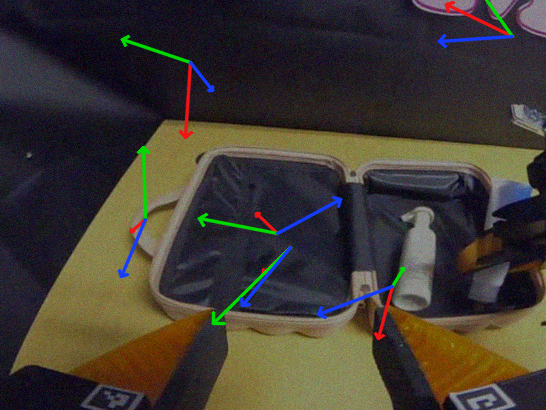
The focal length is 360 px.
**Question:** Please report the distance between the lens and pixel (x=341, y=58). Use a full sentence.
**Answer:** The camera sees pixel (x=341, y=58) at a depth of 52.8 cm.

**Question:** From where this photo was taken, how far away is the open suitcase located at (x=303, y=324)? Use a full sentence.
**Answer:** The picture puts the open suitcase located at (x=303, y=324) at a depth of 36.5 cm.

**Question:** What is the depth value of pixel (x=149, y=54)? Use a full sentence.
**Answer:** Pixel (x=149, y=54) has a depth from the camera of 54.2 cm.

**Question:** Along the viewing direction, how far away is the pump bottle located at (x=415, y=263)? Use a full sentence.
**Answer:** The picture puts the pump bottle located at (x=415, y=263) at a depth of 41.8 cm.

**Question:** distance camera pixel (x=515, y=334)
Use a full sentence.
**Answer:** Looking through the camera, pixel (x=515, y=334) is about 37.1 cm away.

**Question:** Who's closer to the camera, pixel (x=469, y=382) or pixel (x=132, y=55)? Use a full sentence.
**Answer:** Weighing pixel (x=469, y=382) against pixel (x=132, y=55) for camera distance, the nearer is pixel (x=469, y=382).

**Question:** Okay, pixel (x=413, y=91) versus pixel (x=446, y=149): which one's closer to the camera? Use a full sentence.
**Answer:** Weighing pixel (x=413, y=91) against pixel (x=446, y=149) for camera distance, the nearer is pixel (x=413, y=91).

